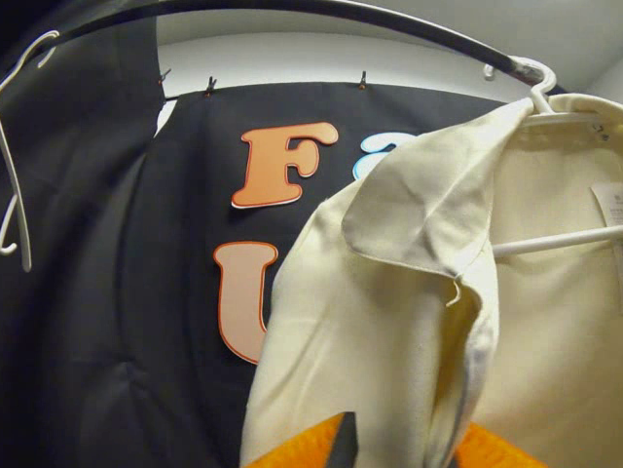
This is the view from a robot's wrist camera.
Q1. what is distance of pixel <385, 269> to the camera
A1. 148 millimetres

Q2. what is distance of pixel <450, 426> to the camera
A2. 85 millimetres

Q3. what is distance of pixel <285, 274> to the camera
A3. 181 millimetres

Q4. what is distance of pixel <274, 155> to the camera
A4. 845 millimetres

